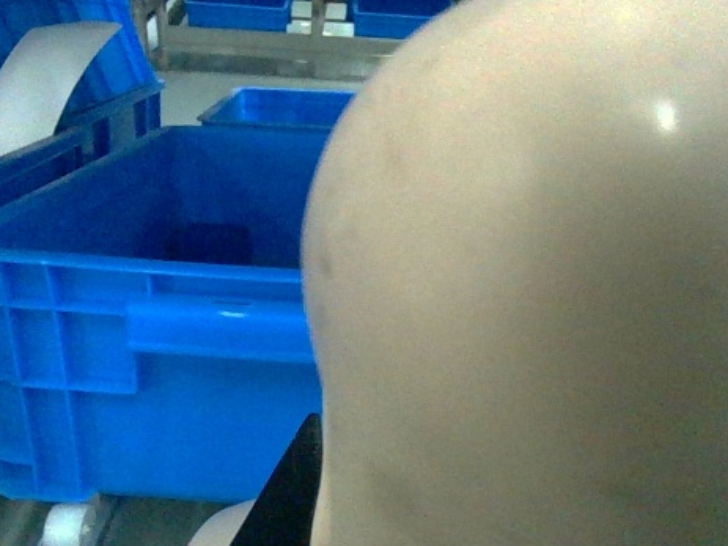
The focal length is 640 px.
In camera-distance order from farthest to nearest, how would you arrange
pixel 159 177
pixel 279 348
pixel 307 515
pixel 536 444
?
pixel 159 177 → pixel 279 348 → pixel 307 515 → pixel 536 444

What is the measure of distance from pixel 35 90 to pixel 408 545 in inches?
26.64

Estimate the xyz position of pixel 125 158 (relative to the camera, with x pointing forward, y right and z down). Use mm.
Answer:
(566, -216, -104)

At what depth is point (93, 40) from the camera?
0.64m

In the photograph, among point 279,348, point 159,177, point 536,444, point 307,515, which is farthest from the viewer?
point 159,177

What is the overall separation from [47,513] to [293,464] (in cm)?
37.2

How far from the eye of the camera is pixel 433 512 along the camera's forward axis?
6.2cm

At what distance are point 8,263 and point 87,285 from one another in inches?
1.64

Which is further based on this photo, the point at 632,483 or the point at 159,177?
the point at 159,177

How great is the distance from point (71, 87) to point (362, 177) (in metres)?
0.65

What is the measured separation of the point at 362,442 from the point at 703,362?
3.2 cm

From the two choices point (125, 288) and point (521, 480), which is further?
point (125, 288)

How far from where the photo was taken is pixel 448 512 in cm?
6.1

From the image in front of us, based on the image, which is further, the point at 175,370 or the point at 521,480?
the point at 175,370

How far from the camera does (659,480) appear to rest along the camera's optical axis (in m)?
0.06

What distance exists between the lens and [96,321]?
0.33 meters

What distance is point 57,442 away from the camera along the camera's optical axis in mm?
368

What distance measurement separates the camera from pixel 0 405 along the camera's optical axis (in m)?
0.36

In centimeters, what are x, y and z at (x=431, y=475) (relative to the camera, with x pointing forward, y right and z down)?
(6.1, 0.6, 1.9)

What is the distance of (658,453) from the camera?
0.05m

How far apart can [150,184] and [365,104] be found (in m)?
0.61

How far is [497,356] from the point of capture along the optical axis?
54 millimetres

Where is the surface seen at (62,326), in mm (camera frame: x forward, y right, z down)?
(333, -161, 29)
